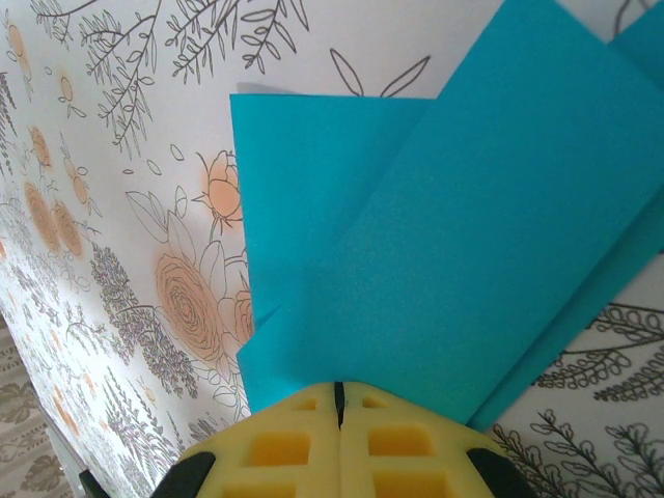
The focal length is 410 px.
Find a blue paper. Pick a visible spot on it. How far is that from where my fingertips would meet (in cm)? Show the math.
Where the fingertips would meet: pixel (340, 403), depth: about 9.3 cm
Blue paper: pixel (494, 213), depth: about 5.5 cm
Ahead = object depth - fingertip depth = 5.5 - 9.3 = -3.8 cm
Right of the fingertips: about 2.1 cm
Down from the fingertips: about -4.0 cm
Distance = sqrt(ahead^2 + right^2 + down^2) = sqrt((-3.8)^2 + 2.1^2 + (-4.0)^2) = 5.9 cm
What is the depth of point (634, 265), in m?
0.048
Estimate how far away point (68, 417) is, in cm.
42.3
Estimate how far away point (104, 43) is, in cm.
11.4
